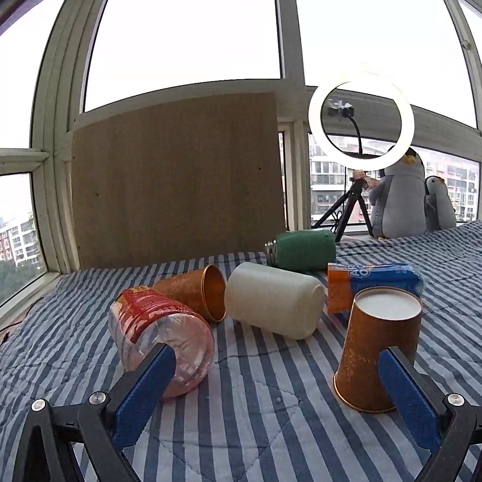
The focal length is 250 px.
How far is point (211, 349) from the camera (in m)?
0.211
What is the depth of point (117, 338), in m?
0.178
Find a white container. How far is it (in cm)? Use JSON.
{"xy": [275, 300], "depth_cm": 24.9}
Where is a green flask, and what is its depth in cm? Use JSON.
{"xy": [299, 251], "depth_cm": 43.0}
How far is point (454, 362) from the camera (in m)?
0.197
